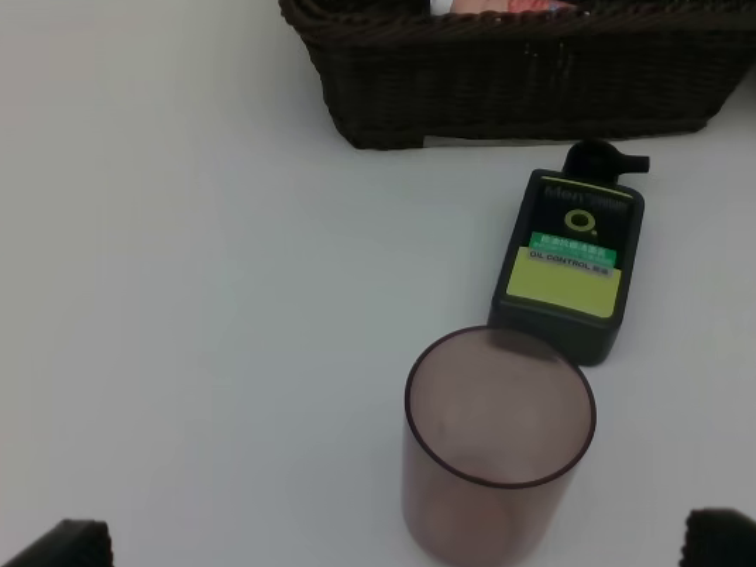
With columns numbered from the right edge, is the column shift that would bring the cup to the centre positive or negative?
positive
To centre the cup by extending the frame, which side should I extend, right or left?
right
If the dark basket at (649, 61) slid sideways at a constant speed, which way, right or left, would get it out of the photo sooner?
right
